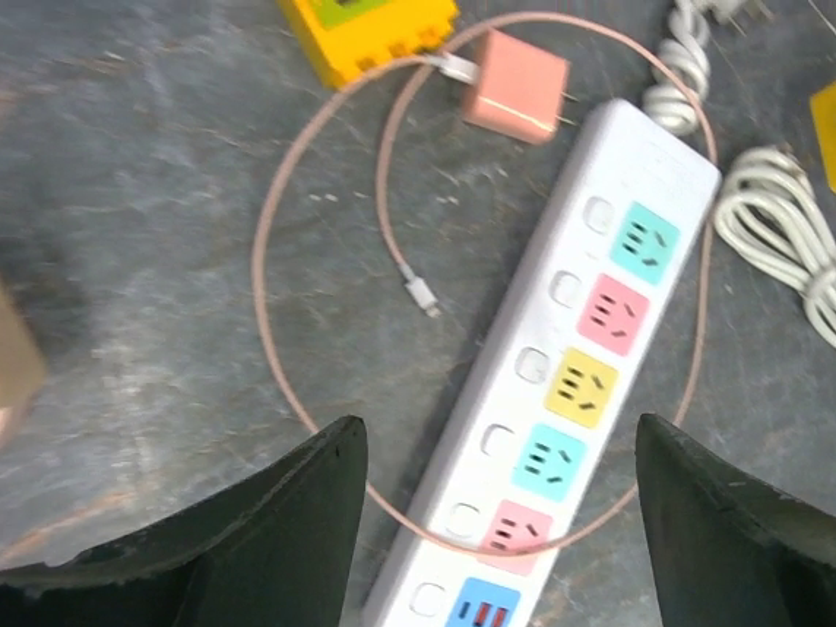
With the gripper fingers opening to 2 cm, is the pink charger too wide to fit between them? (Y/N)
Y

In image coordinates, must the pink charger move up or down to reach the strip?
down

